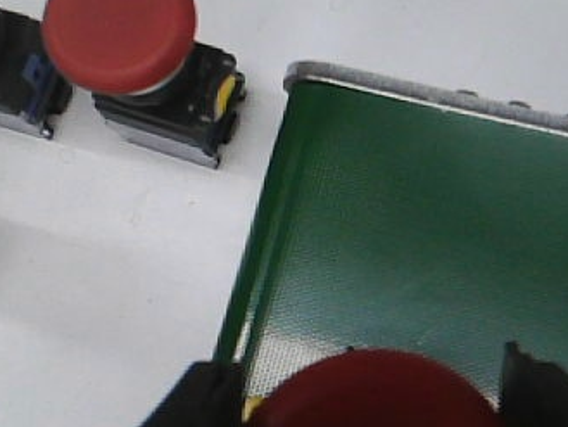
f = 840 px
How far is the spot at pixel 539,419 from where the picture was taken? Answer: About 10.5cm.
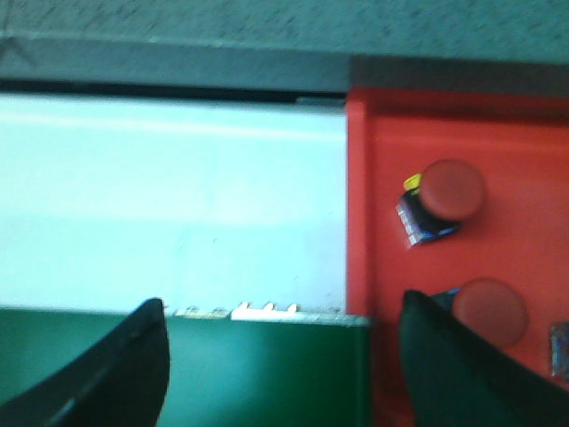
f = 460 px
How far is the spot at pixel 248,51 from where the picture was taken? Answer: About 27.8cm.
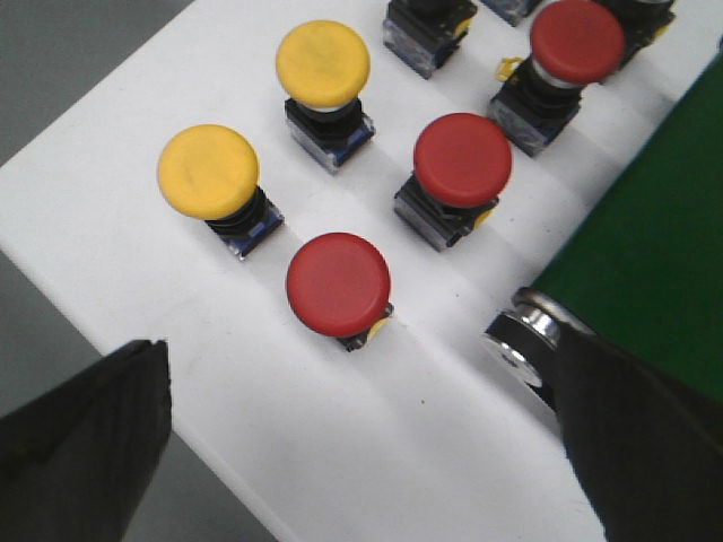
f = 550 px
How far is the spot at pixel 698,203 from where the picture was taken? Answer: About 21.2cm.
